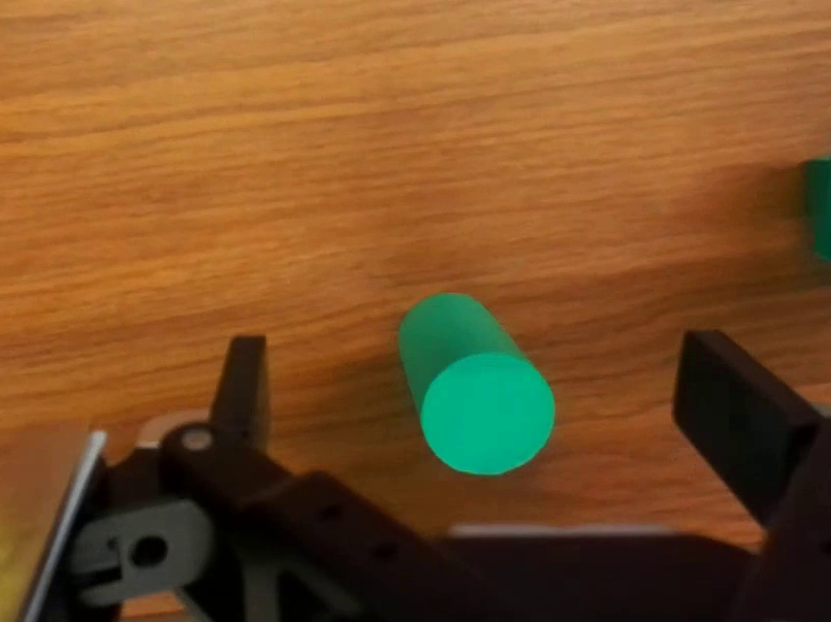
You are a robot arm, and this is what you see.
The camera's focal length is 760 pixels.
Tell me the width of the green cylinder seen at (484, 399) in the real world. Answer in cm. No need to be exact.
3

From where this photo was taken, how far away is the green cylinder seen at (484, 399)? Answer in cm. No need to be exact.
17

